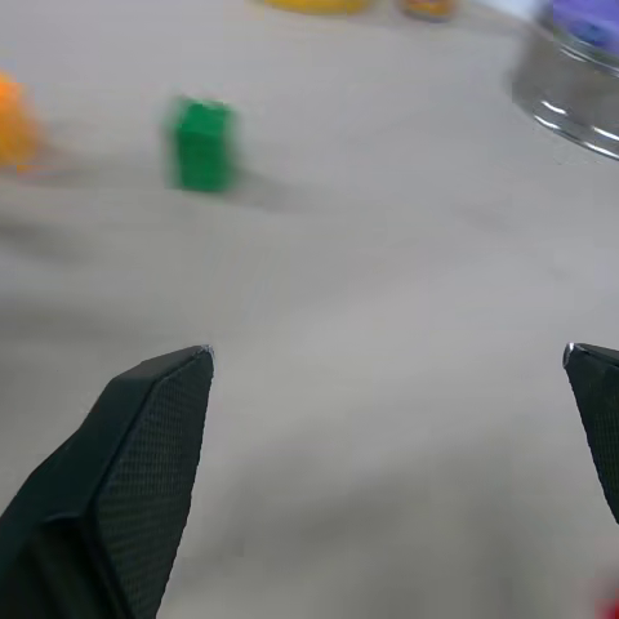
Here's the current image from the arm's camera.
How wide is the green cube near x=204, y=146 from the gripper's point of view (centimeters)?
Answer:
3.0 centimetres
Please, the length of the green cube near x=204, y=146 (centimeters)?
Answer:
4.7 centimetres
Can you tell how far the green cube near x=204, y=146 is from the camera (centimeters)?
Answer:
25.9 centimetres
